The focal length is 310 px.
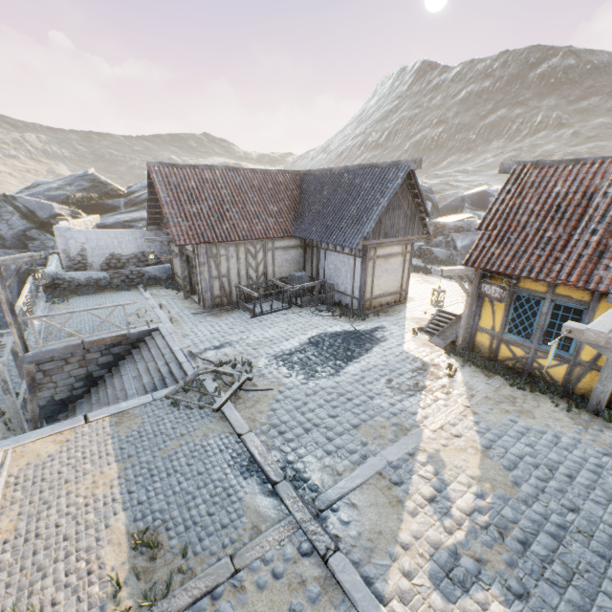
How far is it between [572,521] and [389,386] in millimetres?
4116

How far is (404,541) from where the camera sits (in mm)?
4578

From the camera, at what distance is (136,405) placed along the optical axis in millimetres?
7430

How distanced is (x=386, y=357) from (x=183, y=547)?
7110 mm

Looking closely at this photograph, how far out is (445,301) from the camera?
586 inches

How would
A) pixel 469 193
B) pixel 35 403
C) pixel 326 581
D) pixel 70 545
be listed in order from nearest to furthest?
1. pixel 326 581
2. pixel 70 545
3. pixel 35 403
4. pixel 469 193

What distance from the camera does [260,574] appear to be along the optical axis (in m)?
4.17

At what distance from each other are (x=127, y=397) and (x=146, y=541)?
20.7 feet

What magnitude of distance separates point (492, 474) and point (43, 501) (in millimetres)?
7905

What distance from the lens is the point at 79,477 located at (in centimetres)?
558

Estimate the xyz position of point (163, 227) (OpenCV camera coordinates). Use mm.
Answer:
(-7351, -4057, 15734)

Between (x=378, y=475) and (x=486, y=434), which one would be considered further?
(x=486, y=434)

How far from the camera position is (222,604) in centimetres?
386

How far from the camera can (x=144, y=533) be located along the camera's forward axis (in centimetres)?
460

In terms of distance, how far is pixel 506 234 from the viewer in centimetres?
867

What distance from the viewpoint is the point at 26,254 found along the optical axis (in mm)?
9477

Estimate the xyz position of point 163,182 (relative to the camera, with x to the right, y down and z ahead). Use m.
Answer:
(-6.02, -5.21, 12.88)

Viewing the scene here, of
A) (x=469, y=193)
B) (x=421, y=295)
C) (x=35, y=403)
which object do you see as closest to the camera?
(x=35, y=403)

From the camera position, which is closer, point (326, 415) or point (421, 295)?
point (326, 415)

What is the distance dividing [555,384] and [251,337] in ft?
29.8

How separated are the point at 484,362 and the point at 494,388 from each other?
38.7 inches

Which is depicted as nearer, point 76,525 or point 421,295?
point 76,525

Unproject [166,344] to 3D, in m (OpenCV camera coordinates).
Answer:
(-4.88, 1.36, 10.74)
